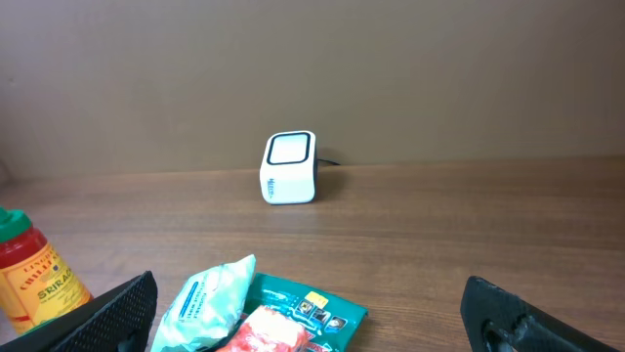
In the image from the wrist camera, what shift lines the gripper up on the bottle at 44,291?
Just 22.8 cm to the left and 13.2 cm down.

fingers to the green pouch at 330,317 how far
roughly 21.9 cm

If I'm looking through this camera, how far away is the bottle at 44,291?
Depth: 26.9 cm.

